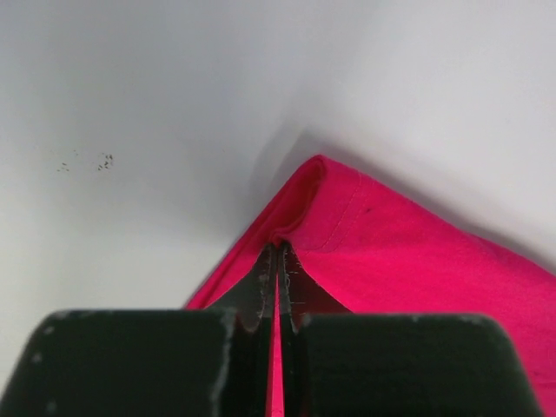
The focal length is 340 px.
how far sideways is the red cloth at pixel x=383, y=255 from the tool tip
Just about 48 millimeters to the right.
